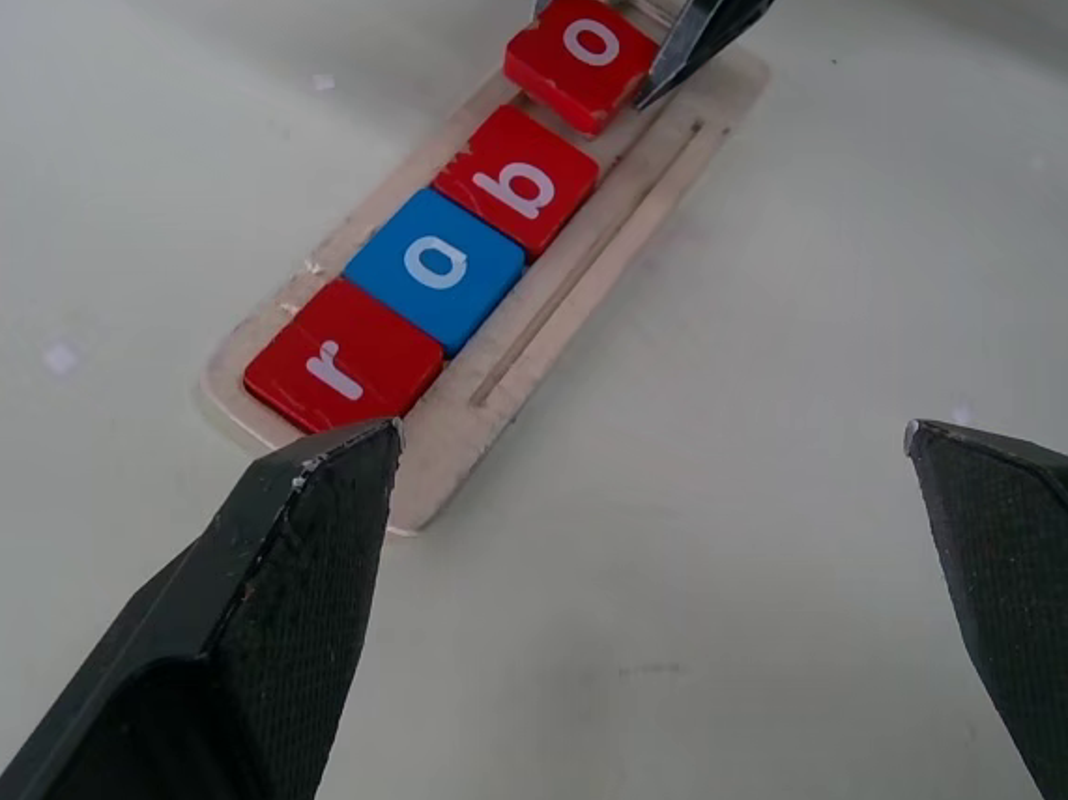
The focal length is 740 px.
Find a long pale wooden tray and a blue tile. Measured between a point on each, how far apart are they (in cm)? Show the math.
Long pale wooden tray: at (657, 150), depth: about 19.6 cm
Blue tile: at (436, 266), depth: about 17.0 cm
Offset across the image: about 6.4 cm
Depth offset = 19.6 - 17.0 = 2.6 cm
Total distance = sqrt(offset across the image^2 + depth offset^2) = sqrt(6.4^2 + 2.6^2) = 6.9 cm
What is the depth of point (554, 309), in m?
0.176
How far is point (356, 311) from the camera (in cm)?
16.3
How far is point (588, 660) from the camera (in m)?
0.152
